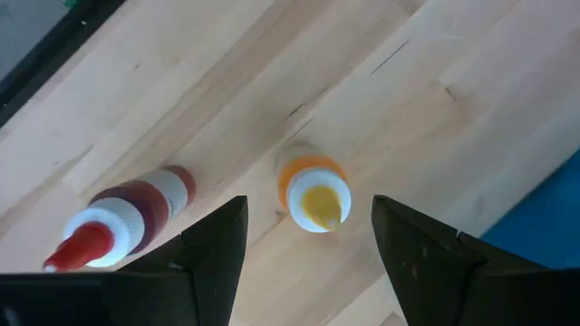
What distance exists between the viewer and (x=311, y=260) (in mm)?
228

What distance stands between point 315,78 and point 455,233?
0.159 m

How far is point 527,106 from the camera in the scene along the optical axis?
0.723ft

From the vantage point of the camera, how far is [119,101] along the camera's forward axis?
20.7cm

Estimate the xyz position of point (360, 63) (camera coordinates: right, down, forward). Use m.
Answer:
(0.052, -0.071, 0.211)

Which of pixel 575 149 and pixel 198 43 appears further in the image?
pixel 575 149

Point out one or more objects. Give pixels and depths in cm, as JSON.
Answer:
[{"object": "upright yellow food coloring bottle", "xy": [312, 196], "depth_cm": 12.0}, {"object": "woodgrain bench", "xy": [435, 81], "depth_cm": 21.5}]

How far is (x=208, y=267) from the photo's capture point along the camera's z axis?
0.066 m

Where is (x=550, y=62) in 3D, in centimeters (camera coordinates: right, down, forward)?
(19.6, -7.5, 21.7)

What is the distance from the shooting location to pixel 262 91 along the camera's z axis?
0.690ft

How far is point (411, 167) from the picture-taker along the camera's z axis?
22.2 centimetres

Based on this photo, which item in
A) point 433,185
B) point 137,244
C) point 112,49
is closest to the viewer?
point 137,244

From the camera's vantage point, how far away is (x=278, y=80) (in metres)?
0.210

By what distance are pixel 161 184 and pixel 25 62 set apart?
0.139m

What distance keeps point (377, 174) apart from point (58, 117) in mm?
234

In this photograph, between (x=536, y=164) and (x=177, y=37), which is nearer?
(x=177, y=37)

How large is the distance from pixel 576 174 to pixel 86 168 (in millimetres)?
359

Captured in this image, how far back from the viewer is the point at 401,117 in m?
0.217
